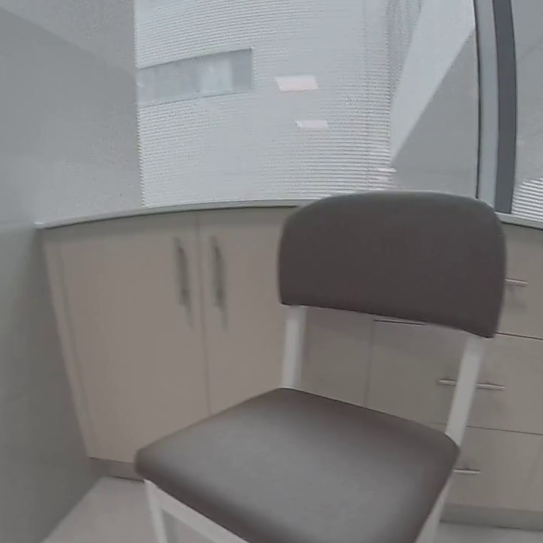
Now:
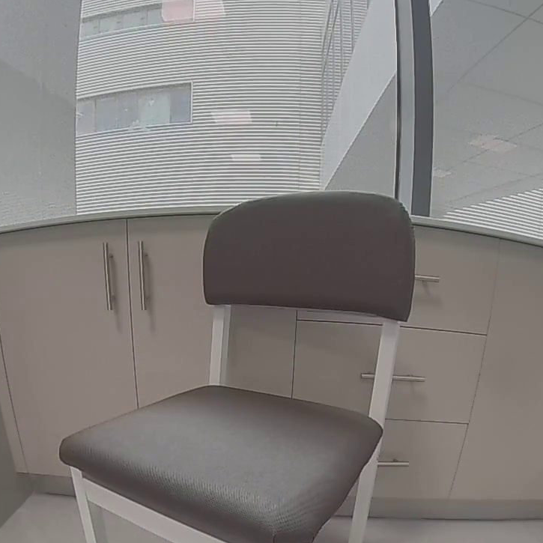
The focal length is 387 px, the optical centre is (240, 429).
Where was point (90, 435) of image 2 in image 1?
[165, 448]
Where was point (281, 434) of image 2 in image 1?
[357, 456]
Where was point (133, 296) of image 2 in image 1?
[205, 291]
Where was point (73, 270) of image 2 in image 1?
[143, 264]
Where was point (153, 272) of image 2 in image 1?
[226, 268]
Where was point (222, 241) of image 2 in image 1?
[298, 242]
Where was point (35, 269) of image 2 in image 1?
[105, 262]
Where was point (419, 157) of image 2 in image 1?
[503, 140]
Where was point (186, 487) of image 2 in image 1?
[262, 518]
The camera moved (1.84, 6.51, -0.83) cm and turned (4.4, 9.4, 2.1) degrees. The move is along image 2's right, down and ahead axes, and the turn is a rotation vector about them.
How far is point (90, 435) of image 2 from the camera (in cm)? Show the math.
Same point in image 1: (165, 448)
Lens distortion: too large to triangulate
Depth by eye ≈ 50.7 cm
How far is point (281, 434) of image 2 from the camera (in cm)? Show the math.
Same point in image 1: (357, 456)
Lens distortion: small
Corrected for the turn = (357, 456) rotated by (-4.4, -9.4, -2.1) degrees = (292, 482)
Shift in y = 482 − 434 = 48 px
Pixels from centre = 482 − 429 = 53 px
Depth = (focal length × move down − pixels from centre × move ahead) ÷ shift = (387 × 6.51 − 53 × (-0.83)) ÷ 48 = (2519.37 − (-43.99)) ÷ 48 = 2563.36 ÷ 48 = 53.4 cm
